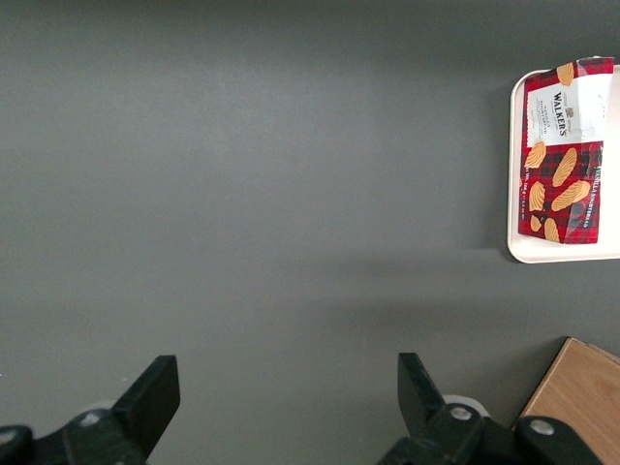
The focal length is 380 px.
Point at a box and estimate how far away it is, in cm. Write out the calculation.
Pixel: (564, 151)
Edges: (553, 240), (570, 62)
Span in pixels = √((570 − 553)² + (240 − 62)²) = 179 px
Actual span ≈ 20.8 cm
Distance = focal length × actual span / span in pixels = 380 × 20.8 / 179 = 44.2 cm
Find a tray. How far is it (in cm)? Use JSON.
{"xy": [514, 194], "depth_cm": 53.4}
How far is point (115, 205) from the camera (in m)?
0.545
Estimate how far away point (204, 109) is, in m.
0.521
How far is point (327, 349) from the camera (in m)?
0.578
